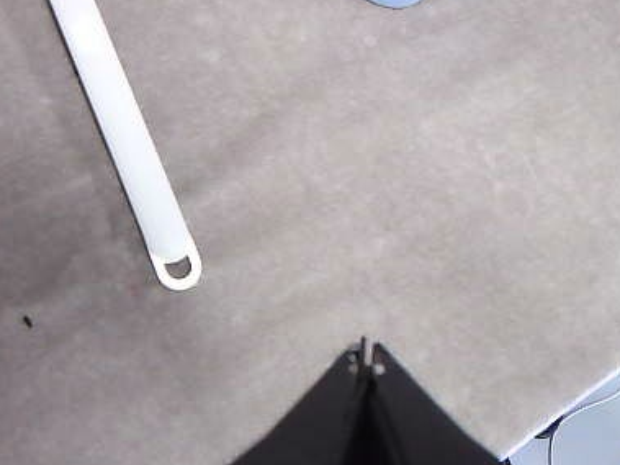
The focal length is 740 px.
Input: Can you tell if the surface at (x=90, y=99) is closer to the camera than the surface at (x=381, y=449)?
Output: no
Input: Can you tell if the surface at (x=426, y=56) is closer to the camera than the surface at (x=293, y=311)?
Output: no
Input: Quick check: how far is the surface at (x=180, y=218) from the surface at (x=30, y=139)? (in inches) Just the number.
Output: 2.9
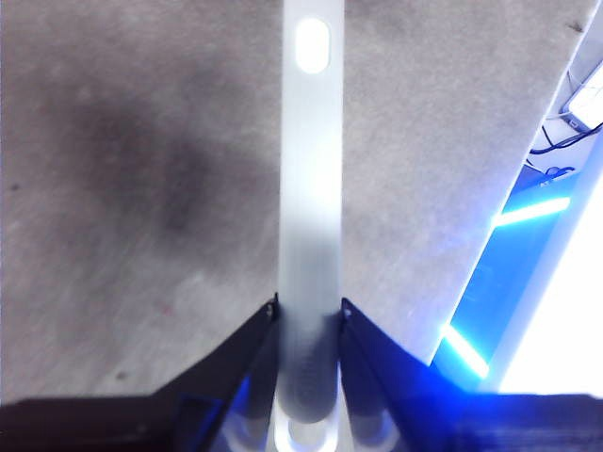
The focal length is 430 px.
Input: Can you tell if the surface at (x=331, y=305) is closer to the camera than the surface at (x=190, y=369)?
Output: no
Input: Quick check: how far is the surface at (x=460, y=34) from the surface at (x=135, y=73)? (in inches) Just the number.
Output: 7.3
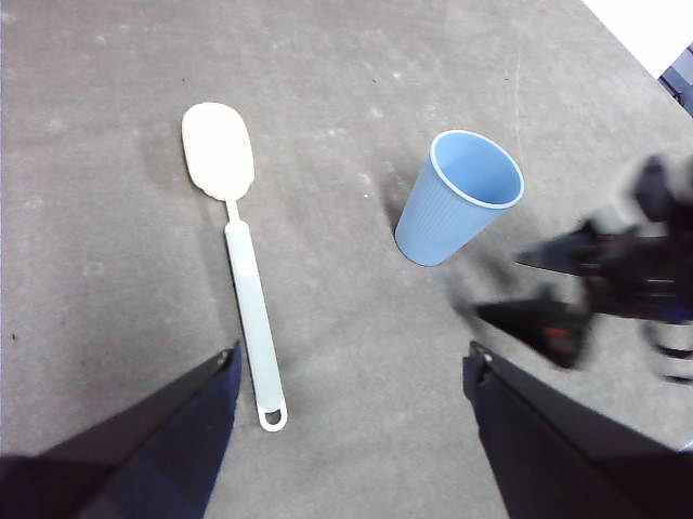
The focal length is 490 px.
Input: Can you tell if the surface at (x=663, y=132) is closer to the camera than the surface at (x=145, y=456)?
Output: no
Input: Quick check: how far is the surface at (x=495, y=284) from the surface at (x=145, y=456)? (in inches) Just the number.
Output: 17.3
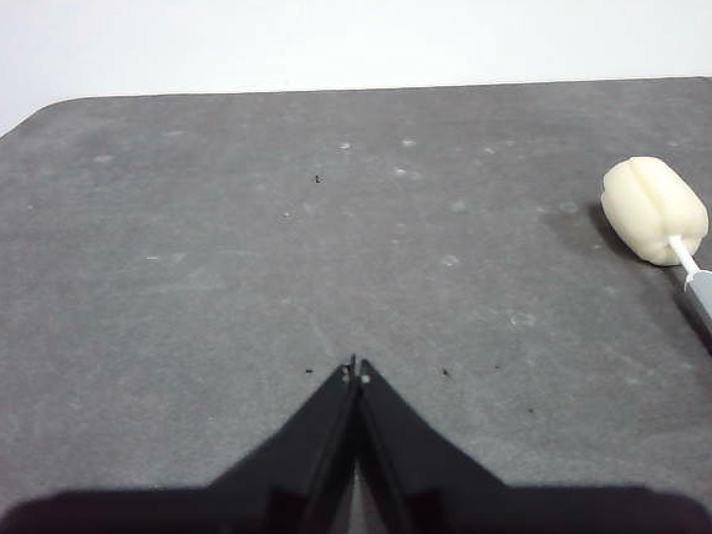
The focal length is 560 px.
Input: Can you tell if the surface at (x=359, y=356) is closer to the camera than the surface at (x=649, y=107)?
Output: yes
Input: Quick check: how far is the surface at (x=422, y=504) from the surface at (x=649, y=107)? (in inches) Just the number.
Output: 27.7
